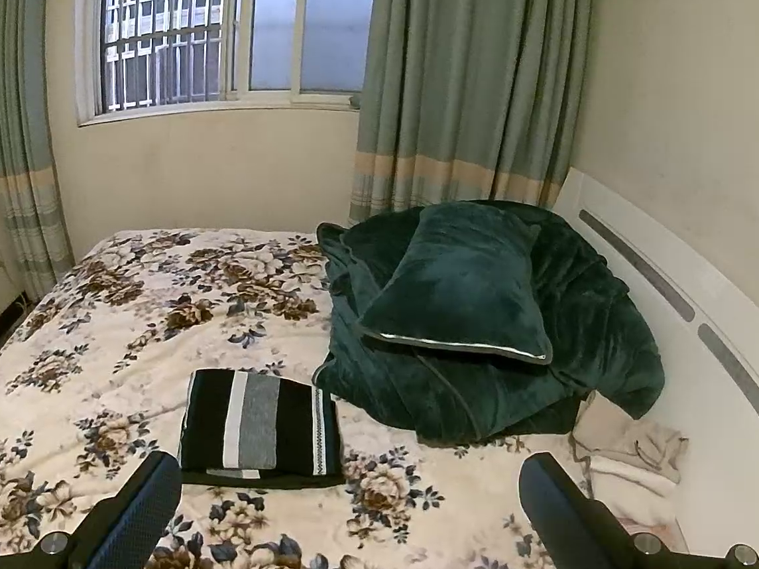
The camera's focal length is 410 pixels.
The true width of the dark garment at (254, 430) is 28.0 centimeters.
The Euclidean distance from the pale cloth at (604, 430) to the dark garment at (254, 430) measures 71.0 centimeters.
